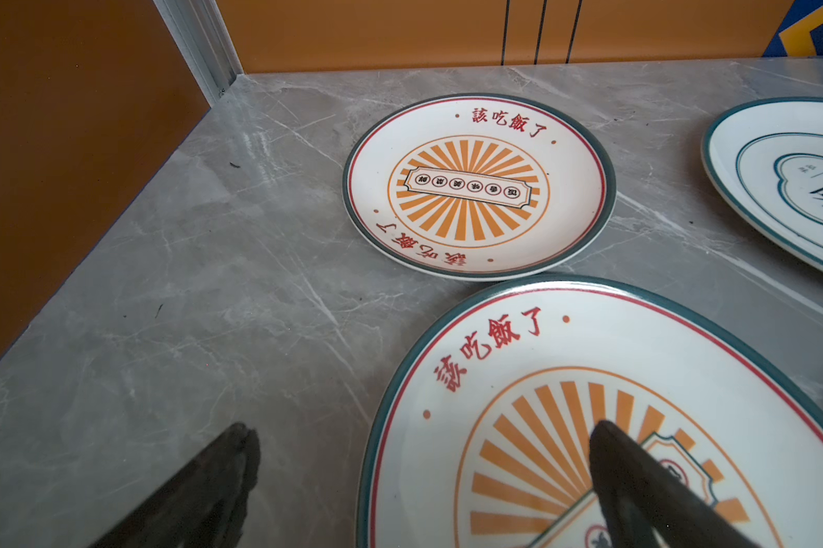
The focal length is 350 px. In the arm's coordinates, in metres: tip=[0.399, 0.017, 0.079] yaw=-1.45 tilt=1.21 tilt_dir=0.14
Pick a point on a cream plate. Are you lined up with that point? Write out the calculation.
Cream plate: at (481, 180)
Where the gripper would land if lowered straight down: (428, 493)
Error right in the picture ≈ 0.042 m
Error up in the picture ≈ 0.174 m
Picture right, in the arm's axes = (cos(yaw), sin(yaw)) = (cos(-1.45), sin(-1.45)) = (0.121, -0.993)
Picture up, in the arm's axes = (-sin(yaw), cos(yaw)) = (0.993, 0.121)
Move = error right * picture right + error up * picture up = 0.042 * (0.121, -0.993) + 0.174 * (0.993, 0.121) = (0.178, -0.021) m
Target = tip + move = (0.399, 0.017) + (0.178, -0.021) = (0.577, -0.004) m
Distance to move = sqrt(0.178^2 + (-0.021)^2) = 0.179 m
Lined up (within 0.02 m)? 0.179 >= 0.02, so no
